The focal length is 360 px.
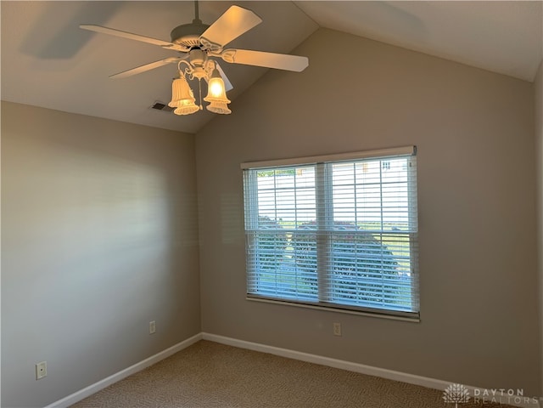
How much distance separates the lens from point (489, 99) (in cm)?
264

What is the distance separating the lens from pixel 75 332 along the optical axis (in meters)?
2.91

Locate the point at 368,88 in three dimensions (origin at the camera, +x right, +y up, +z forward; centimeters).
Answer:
(84, 99, 309)

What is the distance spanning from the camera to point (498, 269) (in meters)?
2.65

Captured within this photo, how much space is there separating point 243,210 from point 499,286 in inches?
92.8

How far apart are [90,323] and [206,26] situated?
2.58 m

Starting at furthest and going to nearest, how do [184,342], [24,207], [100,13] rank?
1. [184,342]
2. [24,207]
3. [100,13]

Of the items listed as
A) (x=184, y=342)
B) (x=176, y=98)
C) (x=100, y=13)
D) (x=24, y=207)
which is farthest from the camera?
(x=184, y=342)

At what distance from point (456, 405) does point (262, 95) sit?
312 cm

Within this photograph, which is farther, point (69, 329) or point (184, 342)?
point (184, 342)

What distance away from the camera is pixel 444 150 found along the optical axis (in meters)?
2.81

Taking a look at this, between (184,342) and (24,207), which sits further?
(184,342)

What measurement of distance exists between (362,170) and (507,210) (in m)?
1.12

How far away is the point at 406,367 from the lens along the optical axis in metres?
3.01

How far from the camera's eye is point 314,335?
3.44 metres

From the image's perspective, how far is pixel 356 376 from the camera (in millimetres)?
3137

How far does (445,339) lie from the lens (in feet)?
9.37

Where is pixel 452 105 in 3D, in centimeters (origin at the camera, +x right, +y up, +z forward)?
(140, 75, 277)

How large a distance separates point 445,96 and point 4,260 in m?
3.44

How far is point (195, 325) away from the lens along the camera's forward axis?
4086 millimetres

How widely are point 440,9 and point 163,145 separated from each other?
2757 millimetres

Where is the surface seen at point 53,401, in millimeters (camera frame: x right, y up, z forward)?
(-1671, -1509, 2748)

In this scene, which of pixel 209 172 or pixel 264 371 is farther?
pixel 209 172
